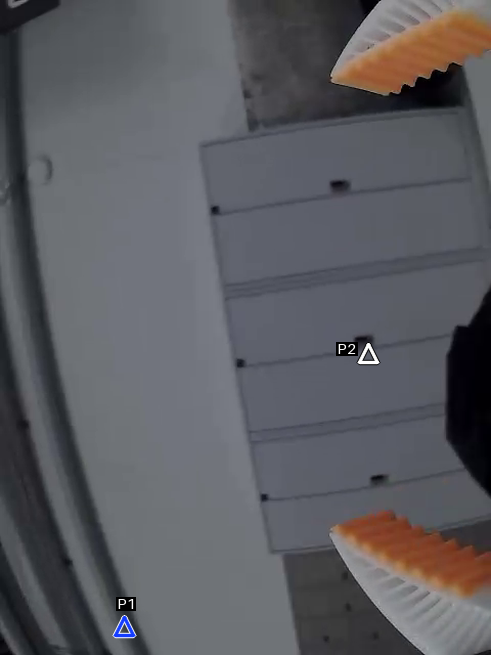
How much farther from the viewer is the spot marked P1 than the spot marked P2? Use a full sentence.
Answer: From the camera, the spot marked P1 is more distant than the spot marked P2 by 0.61m.
